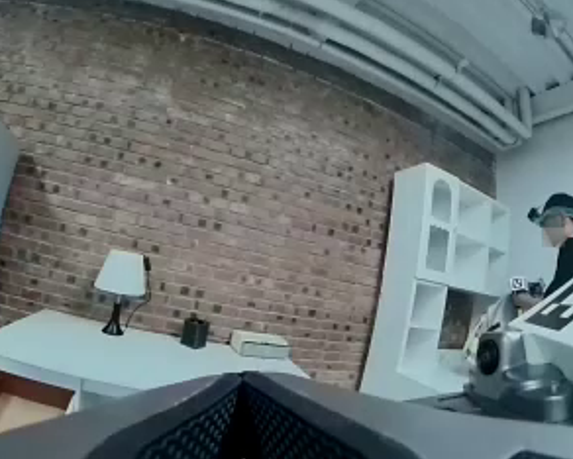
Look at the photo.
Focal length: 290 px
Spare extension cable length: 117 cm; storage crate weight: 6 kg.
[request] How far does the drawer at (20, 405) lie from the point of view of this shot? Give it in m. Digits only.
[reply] 0.65
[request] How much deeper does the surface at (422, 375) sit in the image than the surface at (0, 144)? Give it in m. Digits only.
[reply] 0.63
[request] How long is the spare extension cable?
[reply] 117 cm
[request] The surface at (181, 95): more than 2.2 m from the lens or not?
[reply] No
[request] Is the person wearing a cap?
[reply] Yes, a dark one.
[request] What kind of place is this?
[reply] It is an indoor room with a brick wall, white furniture and exposed pipes along the ceiling.
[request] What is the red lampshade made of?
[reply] The lampshade is white, not red, and its material isn't clear from the photo.
